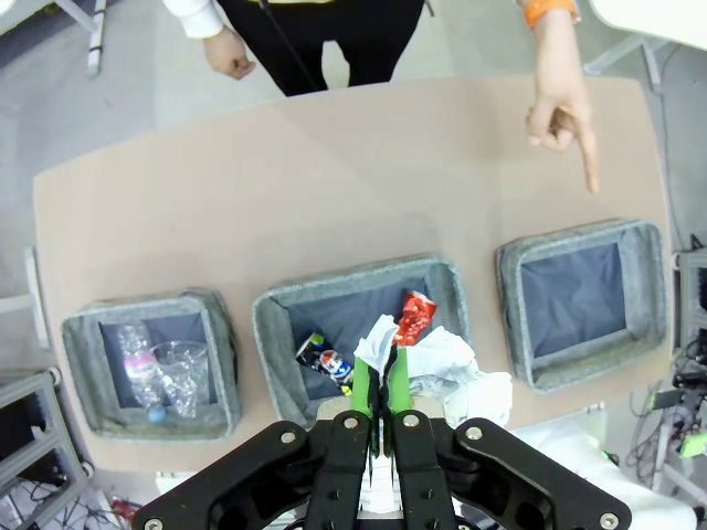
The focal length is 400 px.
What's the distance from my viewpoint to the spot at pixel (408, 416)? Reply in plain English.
Measured from the camera, the spot at pixel (408, 416) is 11.0 centimetres away.

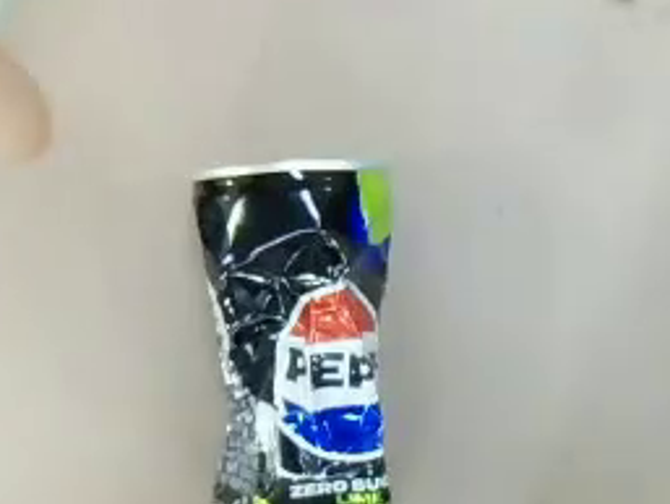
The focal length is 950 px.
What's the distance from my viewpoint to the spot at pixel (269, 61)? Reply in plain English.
Measured from the camera, the spot at pixel (269, 61) is 26.8 centimetres away.

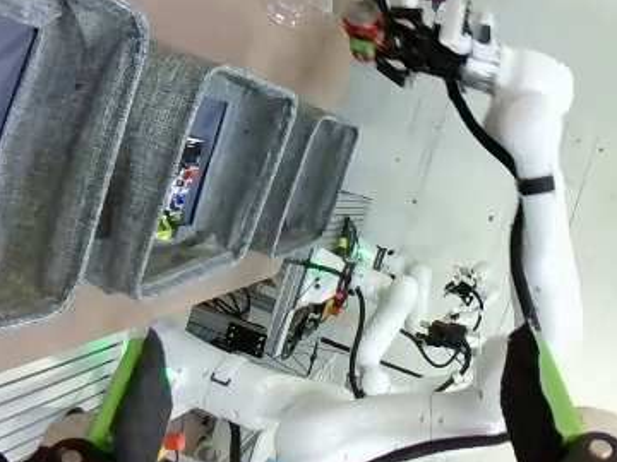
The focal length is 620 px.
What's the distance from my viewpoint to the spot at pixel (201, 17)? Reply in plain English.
Measured from the camera, the spot at pixel (201, 17) is 61.5 centimetres away.

